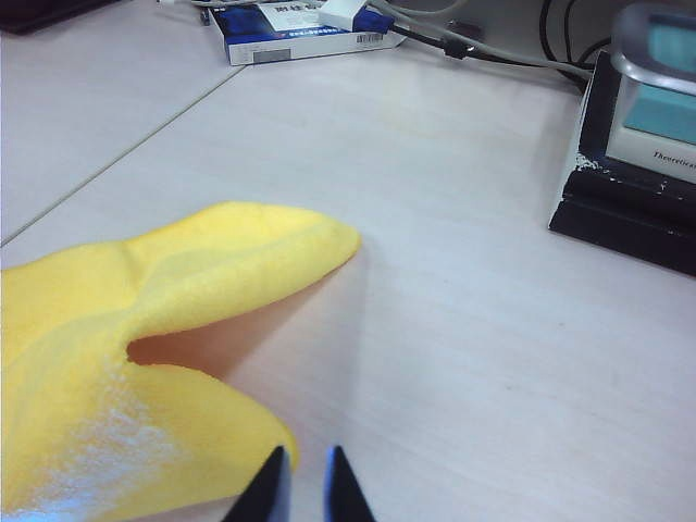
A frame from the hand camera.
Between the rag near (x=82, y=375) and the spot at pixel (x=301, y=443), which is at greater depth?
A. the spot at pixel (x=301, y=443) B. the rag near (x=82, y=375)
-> A.
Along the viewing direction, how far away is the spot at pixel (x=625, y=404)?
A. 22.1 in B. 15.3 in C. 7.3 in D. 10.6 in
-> D.
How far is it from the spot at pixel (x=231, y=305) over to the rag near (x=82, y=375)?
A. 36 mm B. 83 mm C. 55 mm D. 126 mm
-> B.
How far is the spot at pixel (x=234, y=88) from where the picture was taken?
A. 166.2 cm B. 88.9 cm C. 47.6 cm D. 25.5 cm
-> C.
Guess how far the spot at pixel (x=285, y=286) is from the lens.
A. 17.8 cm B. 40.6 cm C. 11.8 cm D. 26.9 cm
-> D.
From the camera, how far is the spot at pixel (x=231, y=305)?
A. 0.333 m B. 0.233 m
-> B.
